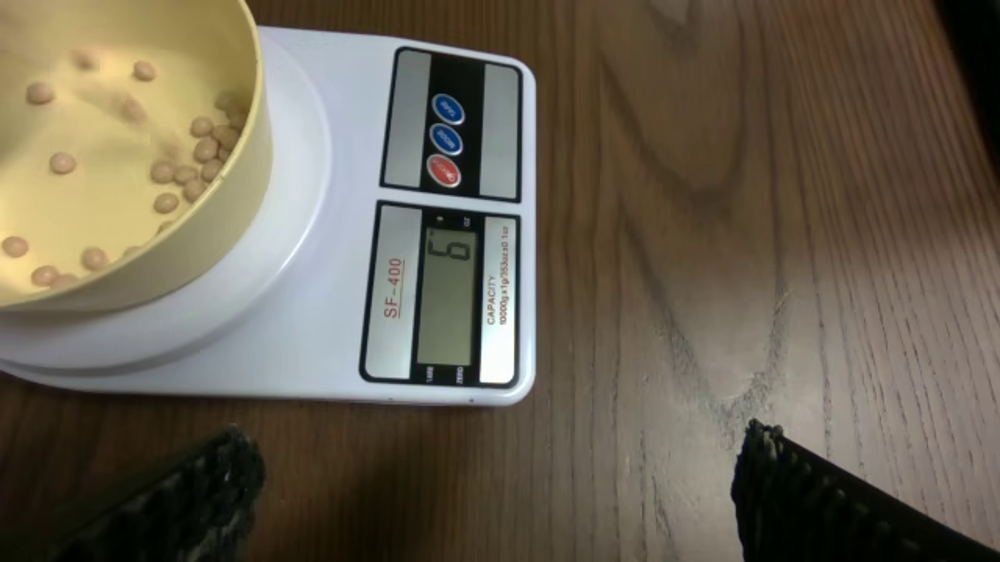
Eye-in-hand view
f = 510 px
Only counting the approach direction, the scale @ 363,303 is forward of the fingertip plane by 8.7 centimeters.
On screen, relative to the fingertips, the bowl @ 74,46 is higher.
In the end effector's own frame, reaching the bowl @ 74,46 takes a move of 14.8 centimeters to the left, 6.9 centimeters up and 12.1 centimeters forward.
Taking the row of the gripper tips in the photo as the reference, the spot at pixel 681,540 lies below it.
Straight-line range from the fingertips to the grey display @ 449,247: 11.0 centimeters.
